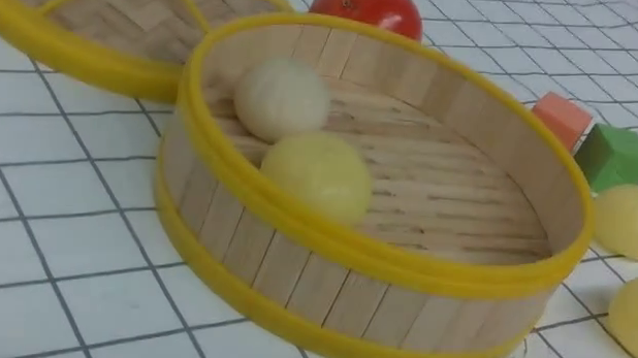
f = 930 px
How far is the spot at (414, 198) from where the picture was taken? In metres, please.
0.494 metres
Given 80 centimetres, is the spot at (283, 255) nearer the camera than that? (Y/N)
Y
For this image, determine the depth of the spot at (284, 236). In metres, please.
0.391 metres
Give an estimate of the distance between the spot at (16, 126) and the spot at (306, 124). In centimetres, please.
14.5 centimetres
